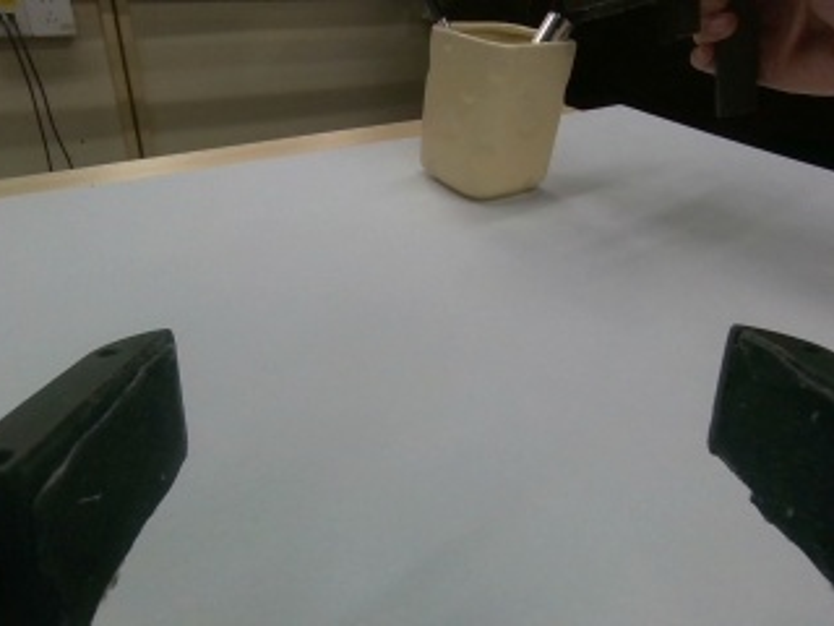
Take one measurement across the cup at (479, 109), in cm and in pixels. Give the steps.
Actual size ≈ 9.5 cm
Edge pixels: (426, 103), (558, 118)
Size in pixels = √((558 - 426)² + (118 - 103)²) = 133 px
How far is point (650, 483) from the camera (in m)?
0.21
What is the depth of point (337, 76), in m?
1.67
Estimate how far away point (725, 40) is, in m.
0.37
